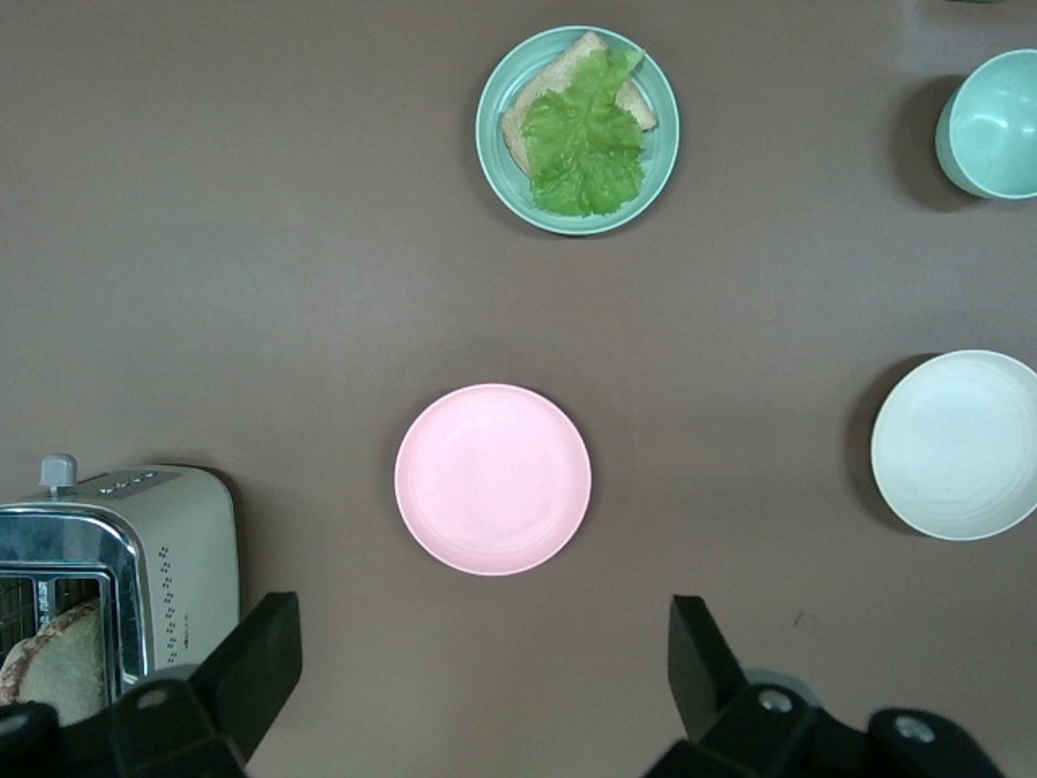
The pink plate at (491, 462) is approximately 19.9 centimetres in width.
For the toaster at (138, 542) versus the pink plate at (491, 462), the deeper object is the pink plate.
